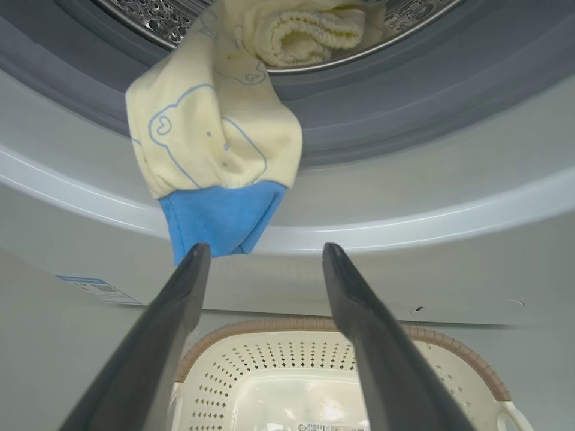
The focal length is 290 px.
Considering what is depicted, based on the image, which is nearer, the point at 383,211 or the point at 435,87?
the point at 435,87

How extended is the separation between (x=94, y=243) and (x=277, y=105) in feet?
0.682

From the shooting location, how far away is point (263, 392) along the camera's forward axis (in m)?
0.365

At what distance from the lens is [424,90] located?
13.7cm

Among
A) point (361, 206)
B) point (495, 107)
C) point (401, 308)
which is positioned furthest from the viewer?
point (401, 308)

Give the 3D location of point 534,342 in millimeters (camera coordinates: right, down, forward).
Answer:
(320, 165, 389)

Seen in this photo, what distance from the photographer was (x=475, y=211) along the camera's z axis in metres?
0.190

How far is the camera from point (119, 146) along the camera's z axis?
169 millimetres

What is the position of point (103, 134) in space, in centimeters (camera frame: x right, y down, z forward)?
(-10.7, -4.7, 16.1)

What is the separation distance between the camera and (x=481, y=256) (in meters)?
0.218

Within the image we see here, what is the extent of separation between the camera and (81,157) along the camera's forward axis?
0.577 feet

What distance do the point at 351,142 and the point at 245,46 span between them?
10.7 centimetres

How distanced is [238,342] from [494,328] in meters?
0.336

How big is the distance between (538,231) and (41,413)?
0.579 m

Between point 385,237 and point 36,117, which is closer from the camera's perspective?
point 36,117

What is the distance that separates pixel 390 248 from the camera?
218 mm

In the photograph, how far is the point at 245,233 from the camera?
0.159m

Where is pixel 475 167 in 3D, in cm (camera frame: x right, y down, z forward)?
(10.4, -2.7, 16.6)

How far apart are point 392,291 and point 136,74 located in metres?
0.279

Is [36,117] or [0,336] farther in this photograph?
[0,336]

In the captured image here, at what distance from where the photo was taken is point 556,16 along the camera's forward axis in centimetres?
10.7

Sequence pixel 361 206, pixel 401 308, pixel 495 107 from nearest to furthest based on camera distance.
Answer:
pixel 495 107 → pixel 361 206 → pixel 401 308
